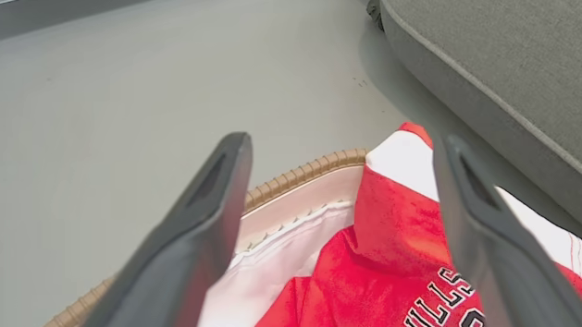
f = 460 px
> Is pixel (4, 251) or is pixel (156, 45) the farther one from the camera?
Pixel (156, 45).
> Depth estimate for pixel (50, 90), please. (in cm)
49.9cm.
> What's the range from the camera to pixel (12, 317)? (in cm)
37.1cm.
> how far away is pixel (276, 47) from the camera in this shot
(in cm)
58.5cm.
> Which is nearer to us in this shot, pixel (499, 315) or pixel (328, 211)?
Pixel (499, 315).
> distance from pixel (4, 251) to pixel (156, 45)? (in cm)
28.1cm.
